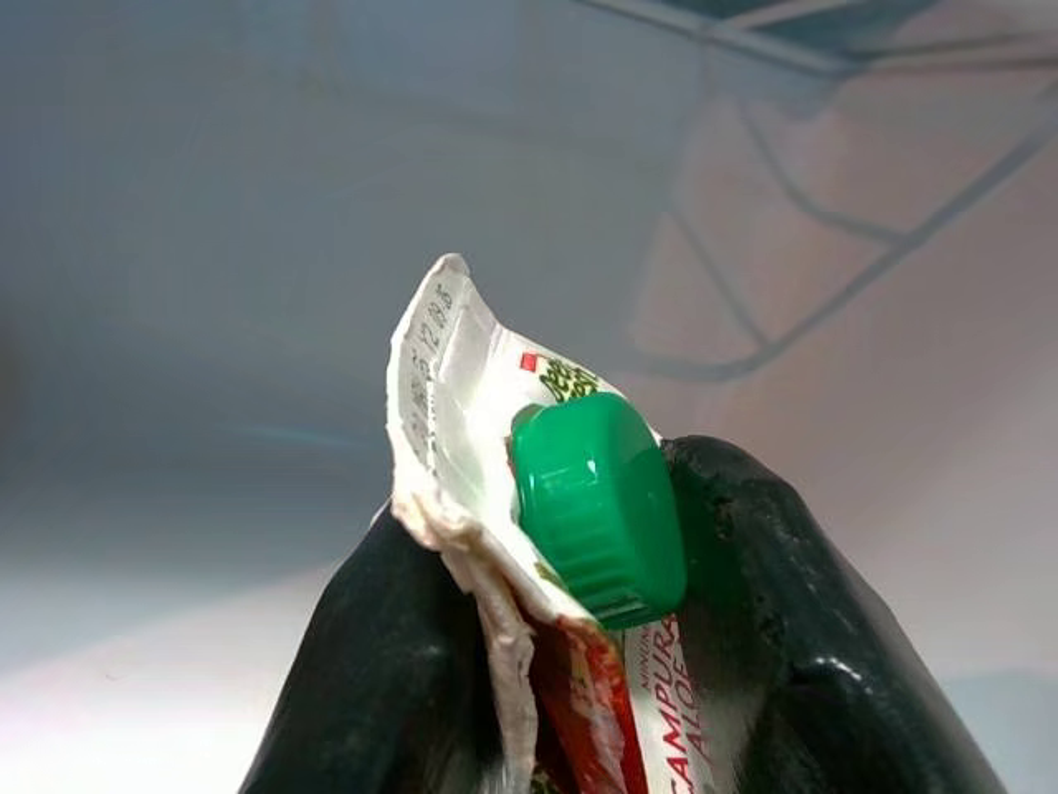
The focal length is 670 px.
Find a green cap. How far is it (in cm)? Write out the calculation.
Location: (597, 497)
Edges: (571, 401), (624, 628)
Size in pixels = sqrt((624 - 571)**2 + (628 - 401)**2) = 233 px
True size ~ 2.7 cm
Distance from the camera = focal length * true size / size in pixels = 670 * 2.7 / 233 = 7.8 cm
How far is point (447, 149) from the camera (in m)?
0.224
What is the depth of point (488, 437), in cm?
8.2
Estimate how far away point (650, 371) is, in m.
0.260
